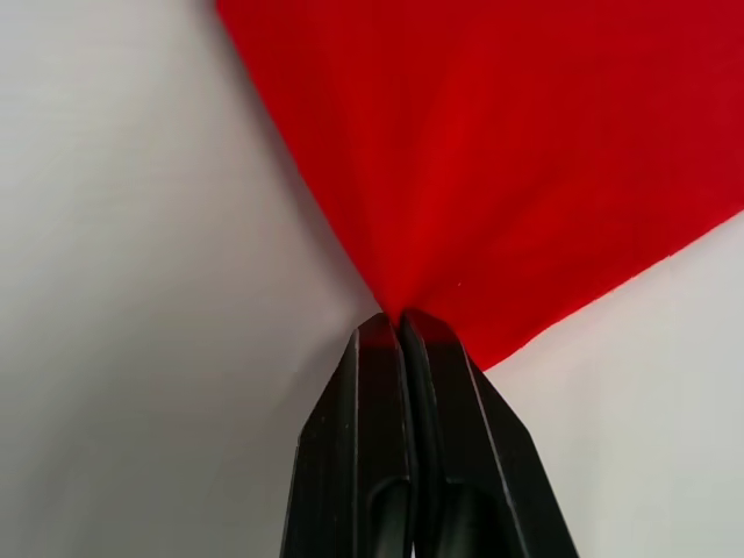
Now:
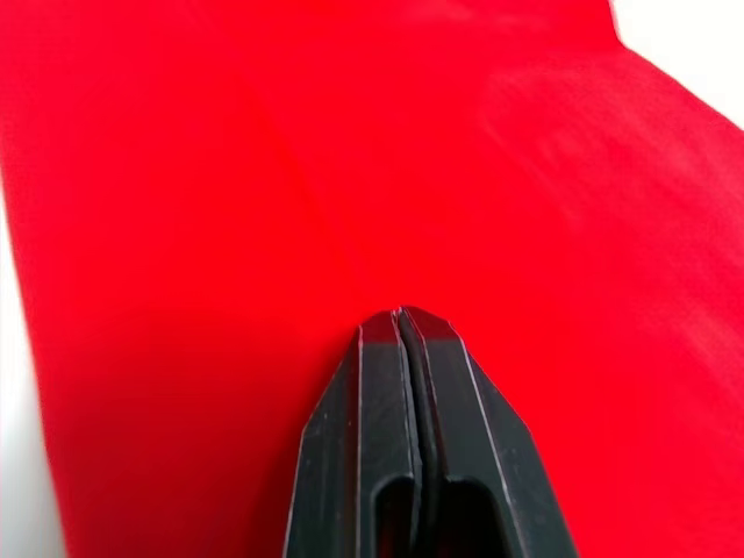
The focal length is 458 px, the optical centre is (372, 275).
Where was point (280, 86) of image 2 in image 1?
out of view
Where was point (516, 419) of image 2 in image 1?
on the gripper
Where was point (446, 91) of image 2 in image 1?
out of view
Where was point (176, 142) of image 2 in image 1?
out of view
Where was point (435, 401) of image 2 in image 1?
on the gripper
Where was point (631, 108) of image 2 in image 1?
out of view
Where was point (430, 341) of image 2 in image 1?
on the gripper
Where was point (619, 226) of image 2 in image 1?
out of view
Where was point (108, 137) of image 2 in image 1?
out of view
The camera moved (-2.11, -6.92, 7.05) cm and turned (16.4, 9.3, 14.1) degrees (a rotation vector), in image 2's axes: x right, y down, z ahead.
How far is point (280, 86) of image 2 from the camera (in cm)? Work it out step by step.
Match in image 1: out of view, so can't triangulate
Depth ~ 12.9 cm
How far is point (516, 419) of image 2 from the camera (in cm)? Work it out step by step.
Match in image 1: it moves with the camera, so can't triangulate
Depth ~ 6.2 cm
